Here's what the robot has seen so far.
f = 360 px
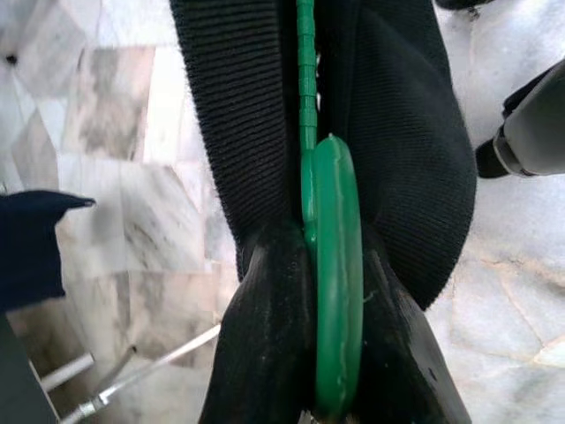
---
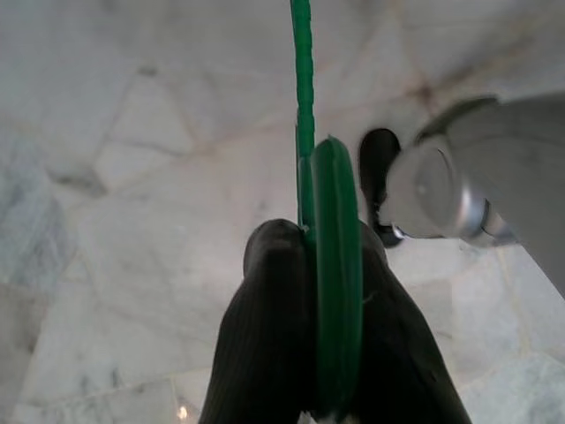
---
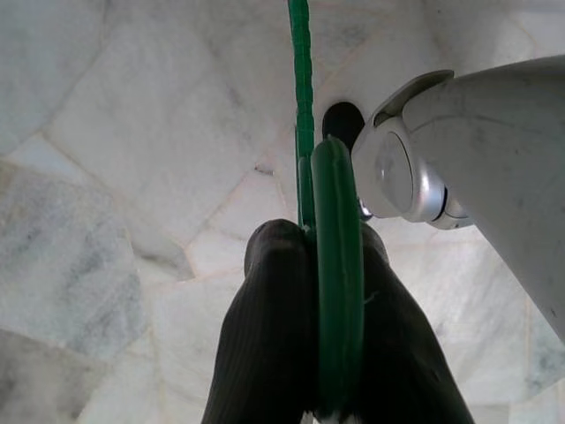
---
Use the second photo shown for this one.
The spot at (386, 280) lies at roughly 0.066m from the camera.
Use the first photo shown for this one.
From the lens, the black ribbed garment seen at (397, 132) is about 0.105m away.
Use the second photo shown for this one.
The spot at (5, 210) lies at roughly 0.697m from the camera.
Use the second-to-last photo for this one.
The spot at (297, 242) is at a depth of 0.073m.
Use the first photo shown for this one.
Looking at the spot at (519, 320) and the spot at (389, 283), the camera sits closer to the spot at (389, 283).
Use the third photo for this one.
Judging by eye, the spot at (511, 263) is 0.149m from the camera.
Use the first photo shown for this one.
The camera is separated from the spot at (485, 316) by 0.687m.
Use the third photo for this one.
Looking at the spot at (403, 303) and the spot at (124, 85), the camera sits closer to the spot at (403, 303).
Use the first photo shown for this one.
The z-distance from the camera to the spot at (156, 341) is 1.138m.
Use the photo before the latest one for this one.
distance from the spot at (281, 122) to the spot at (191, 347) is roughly 0.460m
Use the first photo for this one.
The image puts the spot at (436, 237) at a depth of 0.092m.
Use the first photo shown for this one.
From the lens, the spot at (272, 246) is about 0.069m away.
